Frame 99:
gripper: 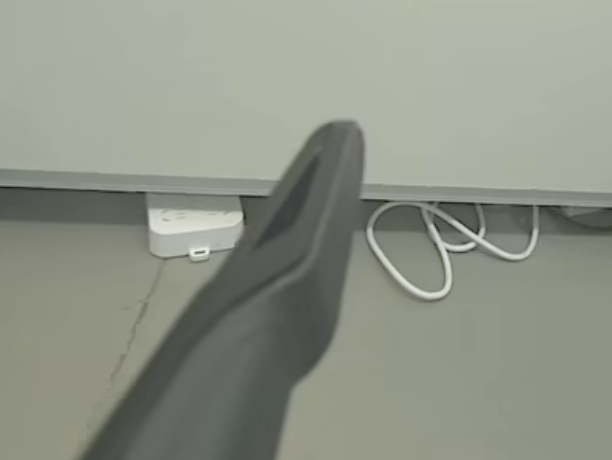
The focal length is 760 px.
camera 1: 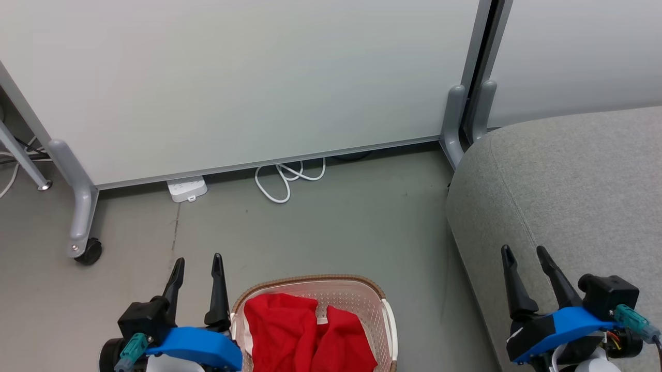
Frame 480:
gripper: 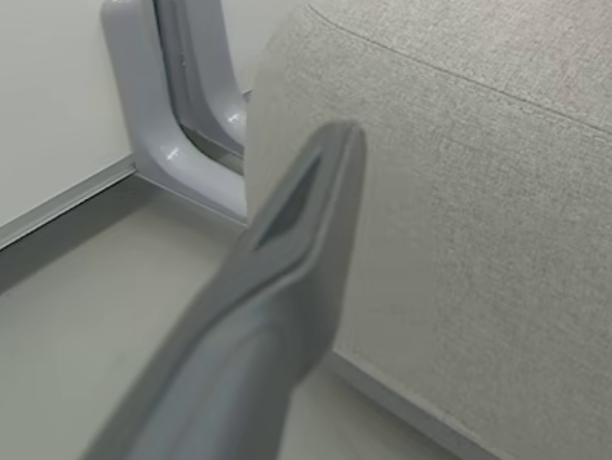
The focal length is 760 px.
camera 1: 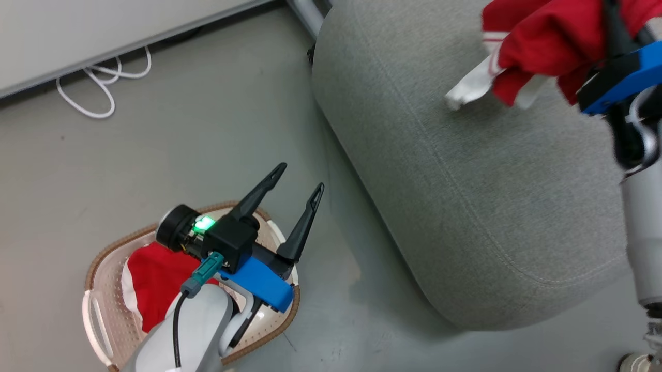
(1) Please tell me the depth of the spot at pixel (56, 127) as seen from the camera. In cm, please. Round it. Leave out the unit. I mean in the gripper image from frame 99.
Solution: 81
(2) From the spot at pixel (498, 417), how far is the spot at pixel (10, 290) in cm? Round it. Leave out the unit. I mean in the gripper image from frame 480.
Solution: 51
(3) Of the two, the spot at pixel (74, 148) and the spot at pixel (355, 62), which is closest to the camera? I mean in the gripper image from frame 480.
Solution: spot at pixel (355, 62)
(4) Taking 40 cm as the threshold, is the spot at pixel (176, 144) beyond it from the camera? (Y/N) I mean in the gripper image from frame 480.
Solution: Y
